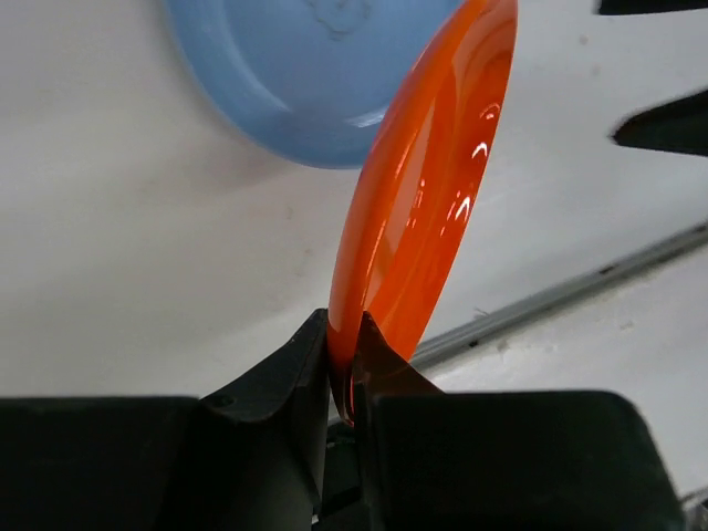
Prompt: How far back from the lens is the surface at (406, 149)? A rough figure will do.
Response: ~0.09 metres.

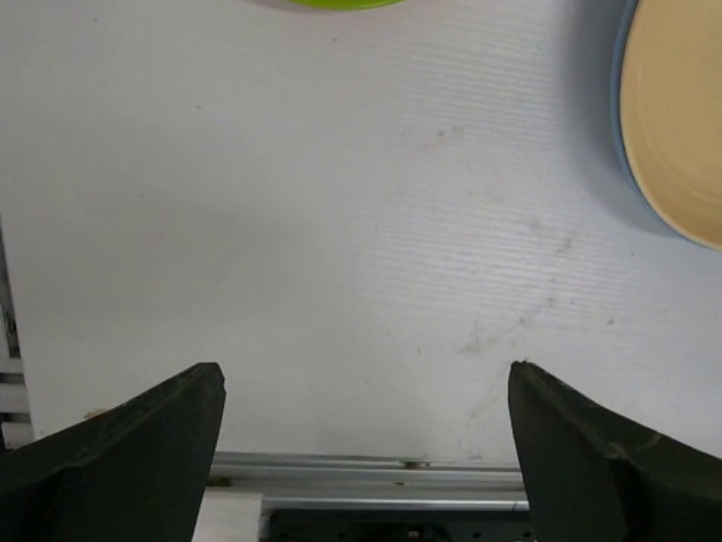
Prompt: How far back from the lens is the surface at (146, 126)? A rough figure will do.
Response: ~0.27 metres.

